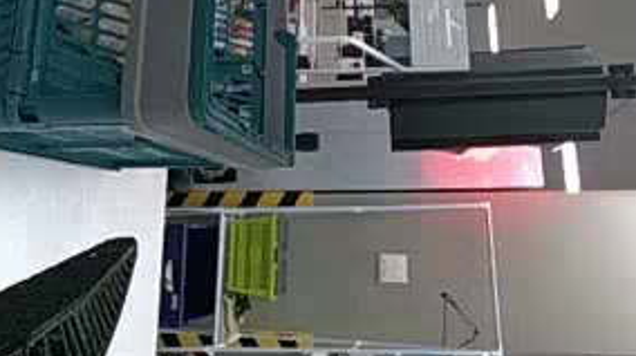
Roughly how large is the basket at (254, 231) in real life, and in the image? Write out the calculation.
True span ~ 30.4 cm
Edges: (254, 218), (254, 294)
Span in the image = 294 - 218 = 76 px
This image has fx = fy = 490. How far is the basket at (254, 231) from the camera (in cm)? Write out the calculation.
Distance from the camera = focal length * true span / span in the image = 490 * 30.4 / 76 = 196.0 cm
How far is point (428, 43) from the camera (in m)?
1.690
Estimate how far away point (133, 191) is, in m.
0.705
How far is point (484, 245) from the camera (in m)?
2.184
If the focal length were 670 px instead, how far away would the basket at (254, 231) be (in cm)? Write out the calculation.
Distance from the camera = focal length * true span / span in the image = 670 * 30.4 / 76 = 268.0 cm
